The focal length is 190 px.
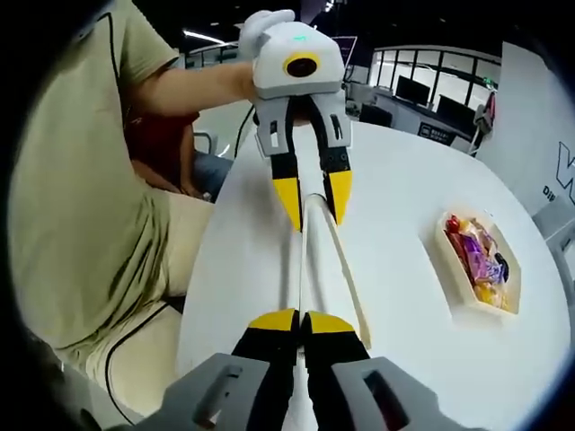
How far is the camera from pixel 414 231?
0.23 m

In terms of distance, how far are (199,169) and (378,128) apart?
70.4 centimetres

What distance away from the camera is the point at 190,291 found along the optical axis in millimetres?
152

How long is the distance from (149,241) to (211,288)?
0.489 ft

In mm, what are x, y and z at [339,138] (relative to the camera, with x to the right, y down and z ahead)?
(35, -75, 149)

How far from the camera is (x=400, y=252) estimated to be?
20.0cm

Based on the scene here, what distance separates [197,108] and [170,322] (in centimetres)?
32.2

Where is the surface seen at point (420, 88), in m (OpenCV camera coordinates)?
(1.788, -2.020, 1.803)

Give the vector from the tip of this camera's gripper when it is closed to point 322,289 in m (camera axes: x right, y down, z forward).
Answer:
(0.010, 0.003, 0.039)

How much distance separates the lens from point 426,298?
0.519 ft

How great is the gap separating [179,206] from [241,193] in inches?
6.03

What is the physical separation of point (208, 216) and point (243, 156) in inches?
5.25

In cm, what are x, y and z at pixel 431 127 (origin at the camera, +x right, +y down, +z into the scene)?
(149.3, -110.5, 152.5)

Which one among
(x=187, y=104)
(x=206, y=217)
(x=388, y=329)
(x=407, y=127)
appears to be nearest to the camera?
(x=388, y=329)

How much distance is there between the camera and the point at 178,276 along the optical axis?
0.898 feet

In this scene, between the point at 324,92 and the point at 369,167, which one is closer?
the point at 324,92

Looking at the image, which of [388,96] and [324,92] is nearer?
[324,92]

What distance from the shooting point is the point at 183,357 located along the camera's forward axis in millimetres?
107

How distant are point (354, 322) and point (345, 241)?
92 mm

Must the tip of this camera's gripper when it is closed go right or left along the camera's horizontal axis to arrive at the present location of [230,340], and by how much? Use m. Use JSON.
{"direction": "left", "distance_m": 0.066}

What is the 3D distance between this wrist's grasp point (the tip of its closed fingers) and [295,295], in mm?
37

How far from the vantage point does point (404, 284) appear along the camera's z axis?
171mm

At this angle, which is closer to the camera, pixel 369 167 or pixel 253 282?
pixel 253 282

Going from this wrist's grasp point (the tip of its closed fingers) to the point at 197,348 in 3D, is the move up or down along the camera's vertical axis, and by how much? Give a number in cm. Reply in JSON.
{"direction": "down", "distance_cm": 4.7}

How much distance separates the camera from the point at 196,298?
0.15 meters

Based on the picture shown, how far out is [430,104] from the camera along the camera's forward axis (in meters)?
2.38

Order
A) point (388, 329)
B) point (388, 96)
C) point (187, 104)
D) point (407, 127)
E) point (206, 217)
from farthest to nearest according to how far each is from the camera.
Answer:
1. point (388, 96)
2. point (407, 127)
3. point (206, 217)
4. point (187, 104)
5. point (388, 329)
